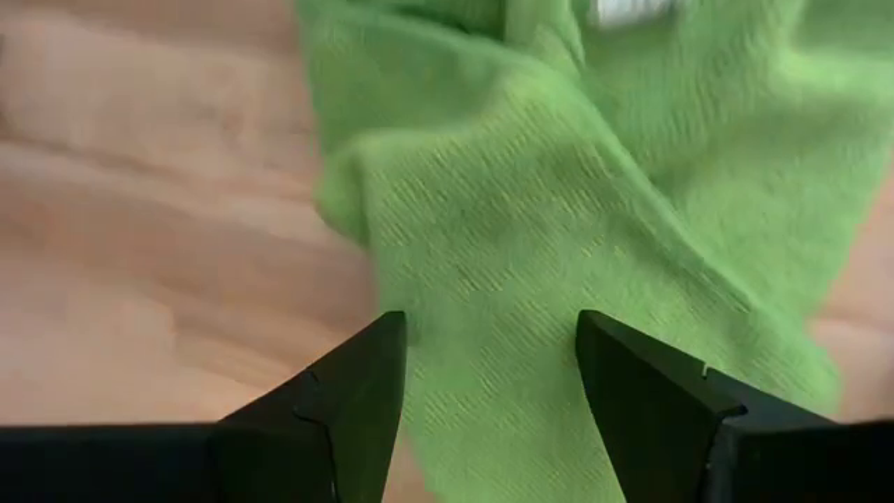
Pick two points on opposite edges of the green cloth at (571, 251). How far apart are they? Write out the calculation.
True size ≈ 13.7 cm
Edge pixels: (370, 251), (847, 251)
Size in the image = 847 - 370 = 477 px
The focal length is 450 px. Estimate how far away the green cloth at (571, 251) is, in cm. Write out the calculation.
Depth = focal length · true size / size in the image = 450 · 13.7 / 477 = 12.9 cm
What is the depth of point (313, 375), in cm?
7.0
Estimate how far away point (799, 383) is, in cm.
12.1
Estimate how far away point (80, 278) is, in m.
0.18
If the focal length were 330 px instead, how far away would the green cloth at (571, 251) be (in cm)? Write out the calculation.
Depth = focal length · true size / size in the image = 330 · 13.7 / 477 = 9.5 cm
